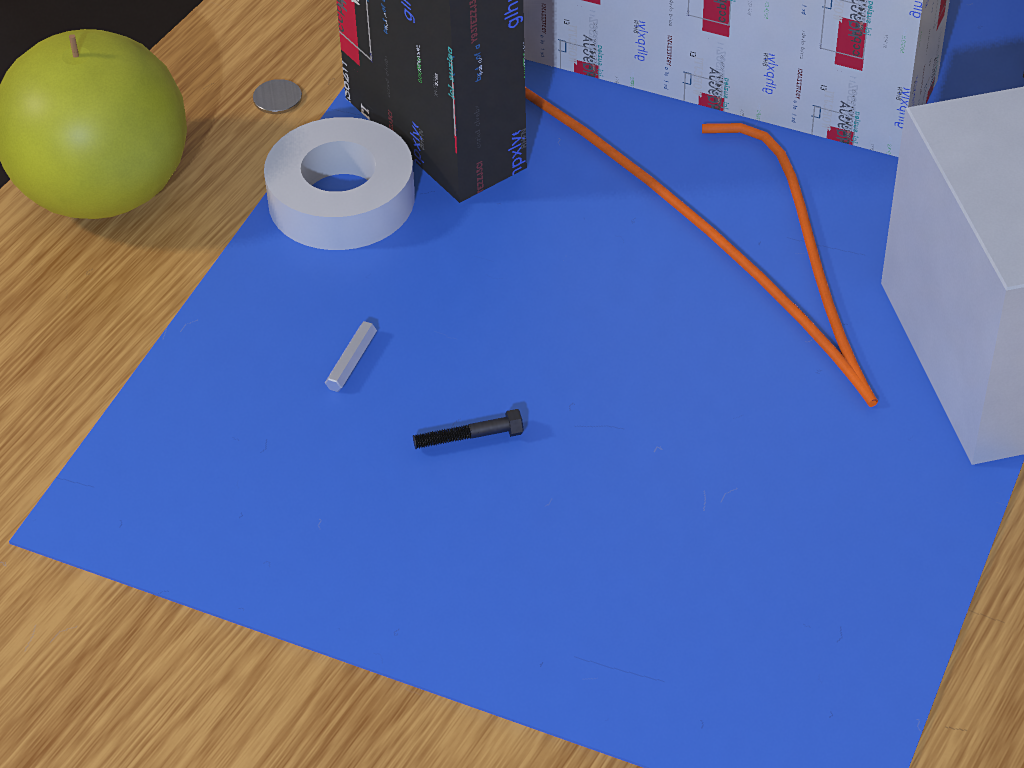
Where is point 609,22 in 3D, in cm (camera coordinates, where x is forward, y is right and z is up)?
(101.5, 4.3, 15.9)

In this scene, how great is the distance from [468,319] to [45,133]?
18.8cm

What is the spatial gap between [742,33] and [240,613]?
13.39 inches

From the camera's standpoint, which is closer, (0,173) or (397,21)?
(397,21)

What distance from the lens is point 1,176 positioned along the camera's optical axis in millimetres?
2364

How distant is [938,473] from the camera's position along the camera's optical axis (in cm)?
88.1

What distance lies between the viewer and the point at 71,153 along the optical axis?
937 millimetres

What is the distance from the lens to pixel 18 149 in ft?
3.098

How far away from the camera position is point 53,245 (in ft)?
3.209

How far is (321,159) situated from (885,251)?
0.244 meters

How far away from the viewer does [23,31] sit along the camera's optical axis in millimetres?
2523

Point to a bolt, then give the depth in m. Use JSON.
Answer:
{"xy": [473, 430], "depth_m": 0.892}

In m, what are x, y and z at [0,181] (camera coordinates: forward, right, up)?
(2.359, -0.524, 0.207)

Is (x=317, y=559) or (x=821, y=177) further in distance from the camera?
(x=821, y=177)

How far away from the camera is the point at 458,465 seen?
0.889 meters

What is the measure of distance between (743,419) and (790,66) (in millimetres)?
177

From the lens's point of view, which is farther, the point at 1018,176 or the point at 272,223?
the point at 272,223

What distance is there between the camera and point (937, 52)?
1.013m
